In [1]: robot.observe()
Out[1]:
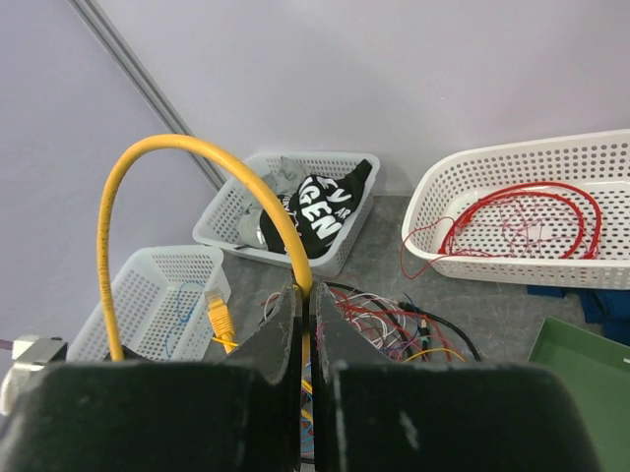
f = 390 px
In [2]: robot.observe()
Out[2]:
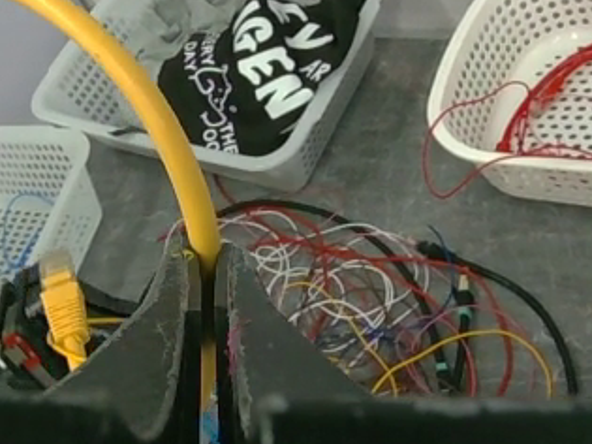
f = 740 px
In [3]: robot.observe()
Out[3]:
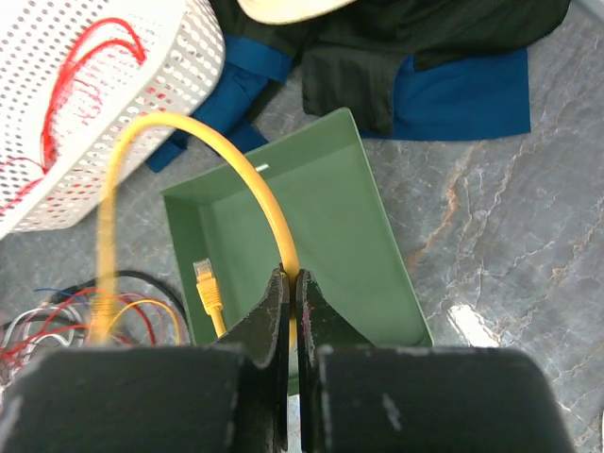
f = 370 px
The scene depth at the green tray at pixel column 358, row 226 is 0.33m.
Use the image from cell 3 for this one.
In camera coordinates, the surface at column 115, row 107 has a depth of 0.28m.
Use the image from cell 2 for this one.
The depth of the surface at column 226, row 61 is 0.68m.
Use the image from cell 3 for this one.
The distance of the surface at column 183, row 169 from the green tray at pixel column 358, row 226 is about 0.21m.
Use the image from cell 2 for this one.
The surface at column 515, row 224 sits 0.64m from the camera.
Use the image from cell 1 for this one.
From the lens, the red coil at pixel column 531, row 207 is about 0.62m away.
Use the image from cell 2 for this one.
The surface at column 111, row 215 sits 0.80m from the camera.
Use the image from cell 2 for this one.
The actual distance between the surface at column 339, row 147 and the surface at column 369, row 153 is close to 0.03m.
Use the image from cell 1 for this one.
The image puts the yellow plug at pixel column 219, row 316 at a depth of 0.25m.
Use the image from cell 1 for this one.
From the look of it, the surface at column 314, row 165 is 0.81m from the camera.
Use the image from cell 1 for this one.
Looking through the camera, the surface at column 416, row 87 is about 0.62m away.
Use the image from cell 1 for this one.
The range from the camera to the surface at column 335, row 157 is 0.77m.
